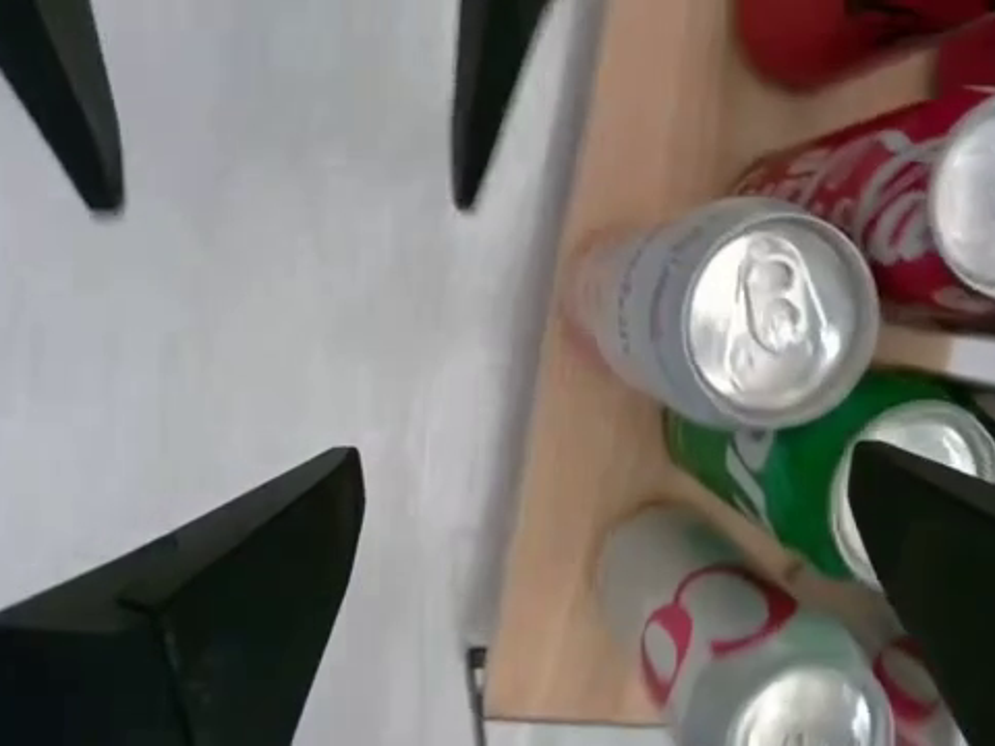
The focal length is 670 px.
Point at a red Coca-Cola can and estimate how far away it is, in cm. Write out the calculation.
Location: (962, 185)
Opposite edges: (902, 108), (969, 311)
Span in the image = √((969 − 902)² + (311 − 108)²) = 214 px
Actual span ≈ 6.0 cm
Distance = focal length × actual span ÷ span in the image = 670 × 6.0 ÷ 214 = 18.8 cm
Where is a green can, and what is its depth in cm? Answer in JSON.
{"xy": [778, 473], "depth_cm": 20.0}
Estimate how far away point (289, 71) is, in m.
0.292
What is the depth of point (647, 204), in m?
0.292
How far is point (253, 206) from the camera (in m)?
0.298
